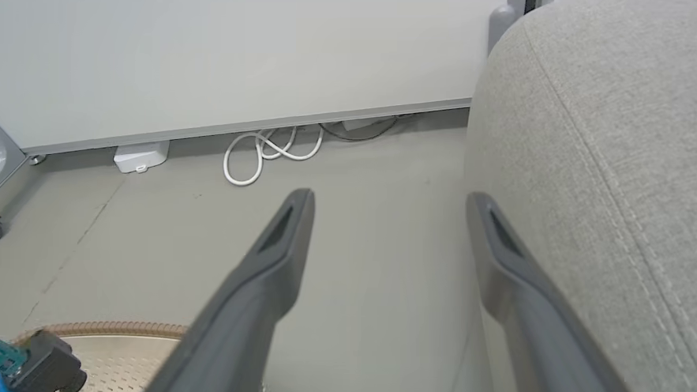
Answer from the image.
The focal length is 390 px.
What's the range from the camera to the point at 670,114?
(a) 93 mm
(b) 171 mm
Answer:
(b)
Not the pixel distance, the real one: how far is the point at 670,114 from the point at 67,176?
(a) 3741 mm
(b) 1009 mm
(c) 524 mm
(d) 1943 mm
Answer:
(b)
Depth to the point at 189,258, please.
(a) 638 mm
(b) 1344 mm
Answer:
(a)
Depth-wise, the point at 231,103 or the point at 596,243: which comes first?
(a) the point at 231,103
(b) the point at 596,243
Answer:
(b)
